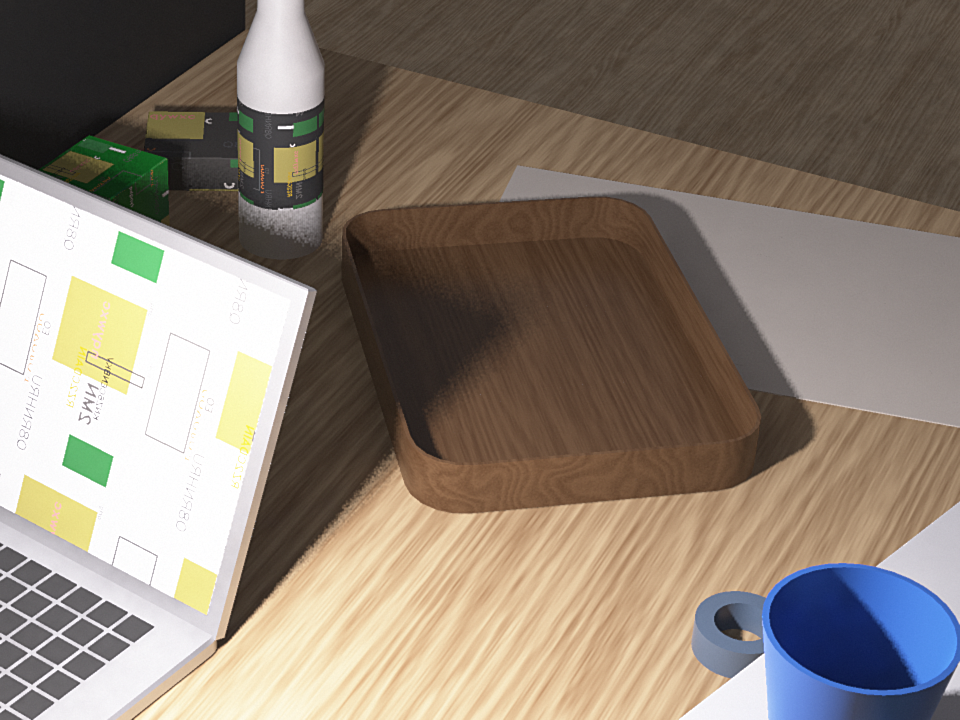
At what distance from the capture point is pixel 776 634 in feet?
3.142

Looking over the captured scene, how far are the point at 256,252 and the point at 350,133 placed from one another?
0.202 metres

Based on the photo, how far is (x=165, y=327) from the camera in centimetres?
113.7

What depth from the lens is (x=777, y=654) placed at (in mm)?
917

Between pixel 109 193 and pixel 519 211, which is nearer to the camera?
pixel 109 193

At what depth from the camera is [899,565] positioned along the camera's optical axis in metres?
1.095

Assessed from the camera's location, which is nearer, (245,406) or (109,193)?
(245,406)

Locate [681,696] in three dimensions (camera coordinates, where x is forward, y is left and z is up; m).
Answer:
(1.133, -0.109, -0.181)

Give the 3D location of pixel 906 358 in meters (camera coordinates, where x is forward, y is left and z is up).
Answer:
(1.425, -0.289, 0.001)

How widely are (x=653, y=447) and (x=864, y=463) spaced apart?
15.1 centimetres

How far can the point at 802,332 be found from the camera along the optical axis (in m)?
1.446

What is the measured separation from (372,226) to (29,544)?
399 mm

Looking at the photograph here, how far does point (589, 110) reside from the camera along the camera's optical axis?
12.529ft

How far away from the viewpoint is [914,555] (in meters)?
1.103

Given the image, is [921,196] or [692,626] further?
[921,196]

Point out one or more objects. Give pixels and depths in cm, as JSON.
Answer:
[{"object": "box", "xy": [196, 149], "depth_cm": 156.3}]

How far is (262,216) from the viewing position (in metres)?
1.475

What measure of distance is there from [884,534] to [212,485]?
0.411m
